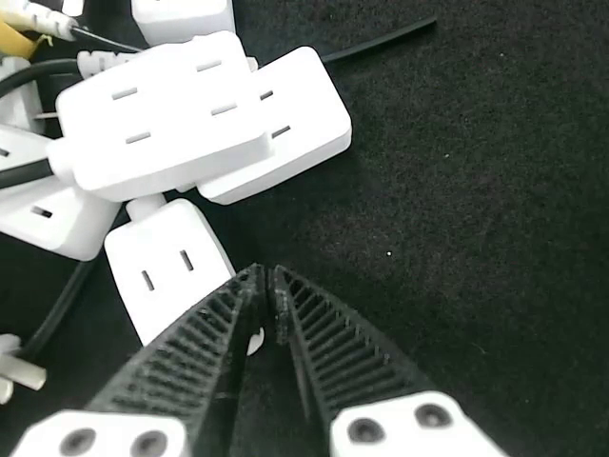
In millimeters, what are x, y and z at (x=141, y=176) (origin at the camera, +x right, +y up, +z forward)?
(-41, 12, 112)

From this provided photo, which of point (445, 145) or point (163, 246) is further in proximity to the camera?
point (445, 145)

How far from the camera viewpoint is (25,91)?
138 millimetres

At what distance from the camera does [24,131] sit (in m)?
0.13

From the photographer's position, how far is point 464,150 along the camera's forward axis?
0.14m

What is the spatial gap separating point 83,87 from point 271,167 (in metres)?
0.05

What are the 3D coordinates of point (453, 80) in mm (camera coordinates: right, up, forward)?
(53, 49, 150)

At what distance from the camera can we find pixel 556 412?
131mm

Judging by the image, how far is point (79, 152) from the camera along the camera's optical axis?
11.2 centimetres

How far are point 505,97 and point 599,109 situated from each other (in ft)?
0.10

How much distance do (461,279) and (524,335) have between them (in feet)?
0.08

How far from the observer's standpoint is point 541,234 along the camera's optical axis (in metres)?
0.14

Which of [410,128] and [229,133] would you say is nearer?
[229,133]

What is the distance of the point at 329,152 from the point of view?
135mm

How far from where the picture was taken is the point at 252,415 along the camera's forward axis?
132mm

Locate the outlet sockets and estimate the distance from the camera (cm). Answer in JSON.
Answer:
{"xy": [171, 113], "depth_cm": 11.4}

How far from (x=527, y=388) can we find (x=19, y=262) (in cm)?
16.4
